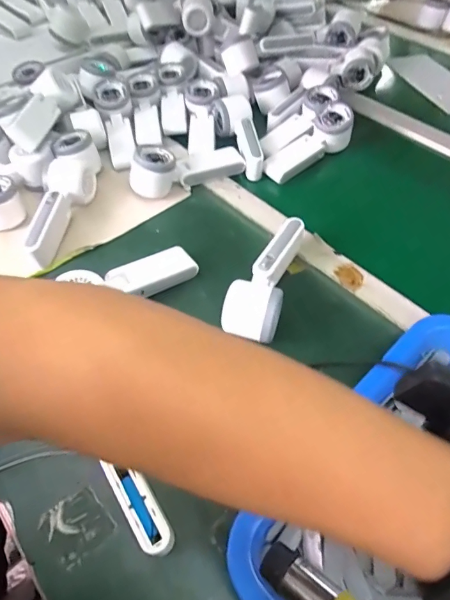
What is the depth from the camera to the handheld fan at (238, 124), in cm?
64.1
